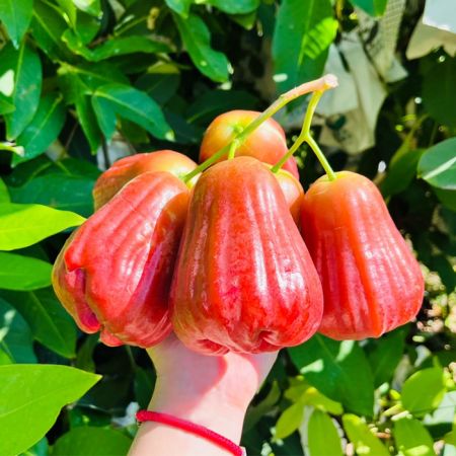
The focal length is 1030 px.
[INFO] the wax apple at (243, 267) depth estimate: 20 in.
[INFO] greater camera distance (the spot at pixel (84, 66), the fruit stem at (268, 115)): The spot at pixel (84, 66).
[INFO] sensor-to-spot at pixel (217, 283) distance: 20 in.
[INFO] measured distance the wax apple at (243, 267) to the fruit stem at (268, 115): 3 in.
[INFO] straight-line distance the spot at pixel (84, 66) to the spot at pixel (170, 207): 10 in.
[INFO] range to the spot at pixel (106, 188): 25 in.
[INFO] d(the spot at pixel (217, 283), the spot at pixel (106, 188)): 6 in.
